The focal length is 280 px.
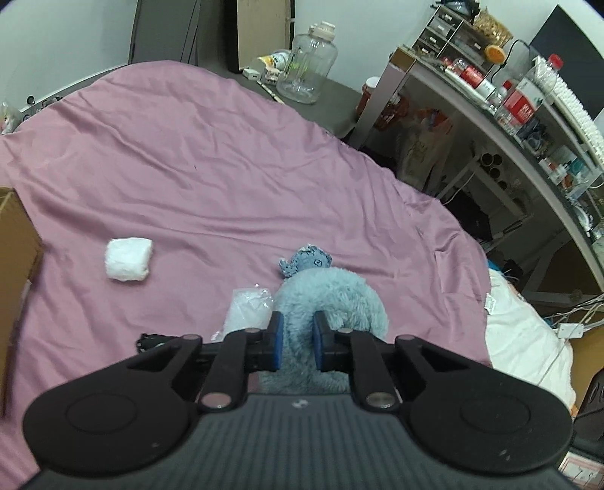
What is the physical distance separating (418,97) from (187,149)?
721 mm

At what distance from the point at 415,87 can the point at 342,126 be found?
1.110 ft

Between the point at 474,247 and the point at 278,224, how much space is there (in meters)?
0.394

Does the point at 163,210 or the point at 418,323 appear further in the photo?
the point at 418,323

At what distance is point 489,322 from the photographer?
1.320ft

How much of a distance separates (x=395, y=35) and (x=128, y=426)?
3.417 feet

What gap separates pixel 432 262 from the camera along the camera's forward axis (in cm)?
41.1

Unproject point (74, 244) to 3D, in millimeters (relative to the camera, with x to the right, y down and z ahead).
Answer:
(-239, -8, 228)

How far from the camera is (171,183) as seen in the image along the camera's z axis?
0.321 meters

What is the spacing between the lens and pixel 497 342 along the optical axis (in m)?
0.391

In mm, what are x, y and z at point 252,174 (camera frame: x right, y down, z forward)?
(-66, -108, 381)

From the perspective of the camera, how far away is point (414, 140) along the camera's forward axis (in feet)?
2.444

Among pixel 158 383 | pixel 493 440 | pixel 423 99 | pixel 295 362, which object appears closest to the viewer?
pixel 493 440

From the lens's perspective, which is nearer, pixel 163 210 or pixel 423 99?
pixel 163 210

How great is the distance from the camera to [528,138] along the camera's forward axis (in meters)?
0.583

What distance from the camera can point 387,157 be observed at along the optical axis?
935 mm

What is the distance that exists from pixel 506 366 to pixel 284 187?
19.50 inches

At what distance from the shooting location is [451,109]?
657 millimetres

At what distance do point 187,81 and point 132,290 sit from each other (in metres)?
0.453

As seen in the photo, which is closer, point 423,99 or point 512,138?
point 512,138

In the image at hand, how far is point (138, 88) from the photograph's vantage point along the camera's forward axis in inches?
15.84

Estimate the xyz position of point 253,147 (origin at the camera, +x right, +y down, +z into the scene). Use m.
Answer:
(-0.072, -0.164, 0.416)

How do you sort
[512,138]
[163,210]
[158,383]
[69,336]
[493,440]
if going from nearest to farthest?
[493,440]
[158,383]
[69,336]
[163,210]
[512,138]
